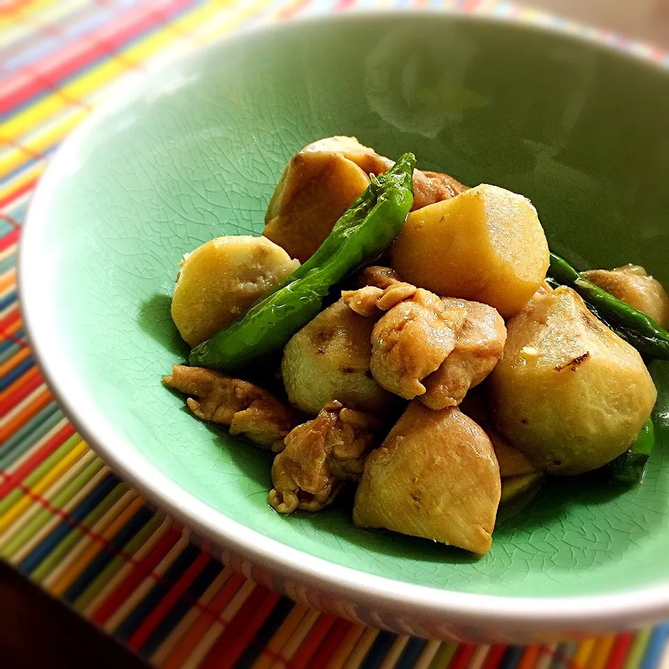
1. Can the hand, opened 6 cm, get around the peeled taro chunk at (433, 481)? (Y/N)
Y
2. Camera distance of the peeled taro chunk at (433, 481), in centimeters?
25.7 cm
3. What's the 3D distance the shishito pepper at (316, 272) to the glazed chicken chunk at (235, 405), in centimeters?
4.0 cm
